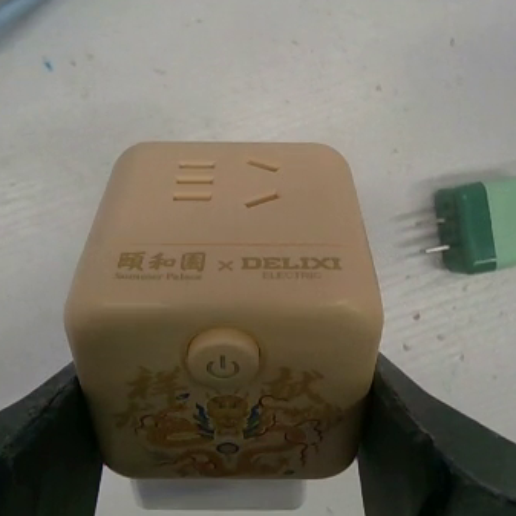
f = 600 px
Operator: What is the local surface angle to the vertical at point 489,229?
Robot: 89°.
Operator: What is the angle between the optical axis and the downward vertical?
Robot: 9°.
